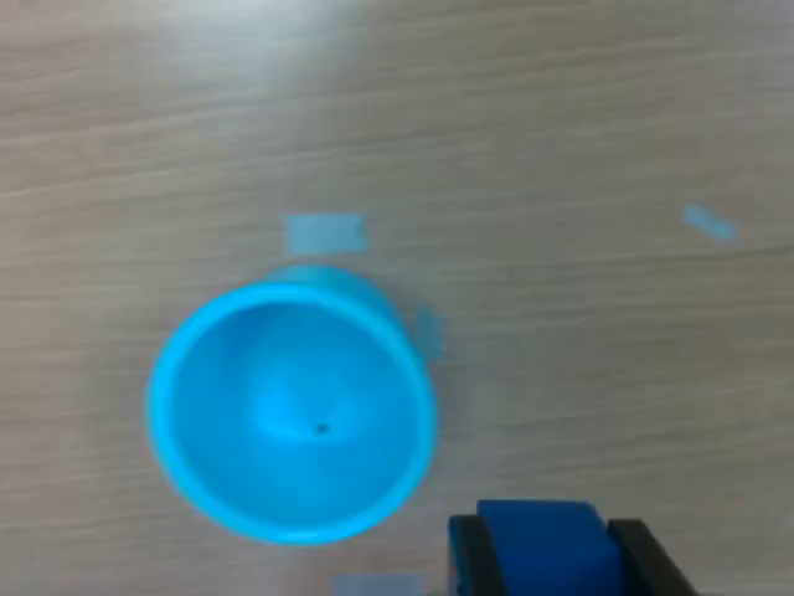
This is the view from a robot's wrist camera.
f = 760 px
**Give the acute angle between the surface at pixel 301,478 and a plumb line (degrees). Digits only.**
1

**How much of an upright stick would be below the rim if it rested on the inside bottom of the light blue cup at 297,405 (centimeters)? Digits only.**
7.3

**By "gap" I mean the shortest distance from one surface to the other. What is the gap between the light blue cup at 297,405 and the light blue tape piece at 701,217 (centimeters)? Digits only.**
12.1

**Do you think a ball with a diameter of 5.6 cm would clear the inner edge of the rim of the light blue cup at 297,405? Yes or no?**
yes

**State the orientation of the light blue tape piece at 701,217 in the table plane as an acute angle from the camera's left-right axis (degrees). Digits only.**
28

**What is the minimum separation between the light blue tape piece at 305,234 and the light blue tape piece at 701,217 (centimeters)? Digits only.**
13.0

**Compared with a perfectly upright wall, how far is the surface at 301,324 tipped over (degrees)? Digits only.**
82

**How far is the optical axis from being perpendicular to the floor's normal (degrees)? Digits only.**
75

